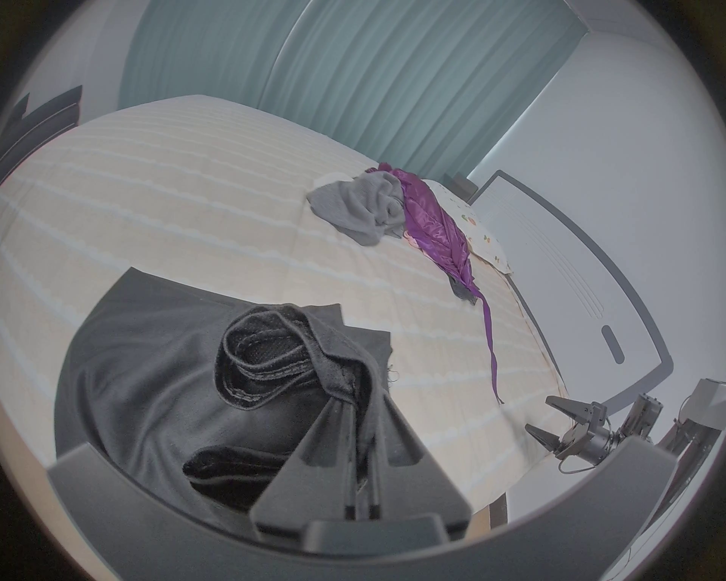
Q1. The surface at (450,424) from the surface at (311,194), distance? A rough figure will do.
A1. 18 inches

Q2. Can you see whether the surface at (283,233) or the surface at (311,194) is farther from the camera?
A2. the surface at (311,194)

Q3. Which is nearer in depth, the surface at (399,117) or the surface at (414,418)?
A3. the surface at (414,418)

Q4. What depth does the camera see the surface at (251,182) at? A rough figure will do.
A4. 13 inches

